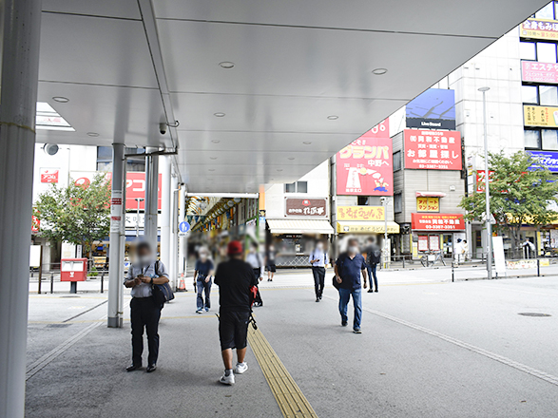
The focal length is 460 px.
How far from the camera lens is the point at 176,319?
10.5m

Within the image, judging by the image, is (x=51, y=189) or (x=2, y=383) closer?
(x=2, y=383)

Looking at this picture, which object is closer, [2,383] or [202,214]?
[2,383]

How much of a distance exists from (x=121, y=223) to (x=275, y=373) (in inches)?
204

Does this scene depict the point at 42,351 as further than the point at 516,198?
No

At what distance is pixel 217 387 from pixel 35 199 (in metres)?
32.4

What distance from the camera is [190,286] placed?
1953 centimetres

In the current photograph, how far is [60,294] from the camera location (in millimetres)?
17058

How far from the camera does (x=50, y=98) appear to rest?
302 inches

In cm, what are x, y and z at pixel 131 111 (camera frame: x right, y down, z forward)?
(-258, -171, 816)

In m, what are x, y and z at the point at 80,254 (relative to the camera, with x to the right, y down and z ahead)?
(-14.15, 3.22, 33.17)

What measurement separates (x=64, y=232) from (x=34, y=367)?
1007 inches

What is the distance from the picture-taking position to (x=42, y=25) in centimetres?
521

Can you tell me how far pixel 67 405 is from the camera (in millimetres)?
4781

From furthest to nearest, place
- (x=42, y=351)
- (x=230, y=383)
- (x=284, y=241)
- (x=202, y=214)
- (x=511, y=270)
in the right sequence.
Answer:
(x=511, y=270)
(x=202, y=214)
(x=42, y=351)
(x=230, y=383)
(x=284, y=241)

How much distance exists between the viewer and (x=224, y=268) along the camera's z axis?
4.84 metres

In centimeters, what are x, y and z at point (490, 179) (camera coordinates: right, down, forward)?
(1626, -230, 3548)

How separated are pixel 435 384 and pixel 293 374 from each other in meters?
1.71

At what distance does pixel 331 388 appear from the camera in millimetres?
5289

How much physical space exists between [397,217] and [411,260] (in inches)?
367

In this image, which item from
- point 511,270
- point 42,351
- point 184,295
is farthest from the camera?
point 511,270

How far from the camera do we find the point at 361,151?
123 ft

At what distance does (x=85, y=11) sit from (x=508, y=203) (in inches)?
1346
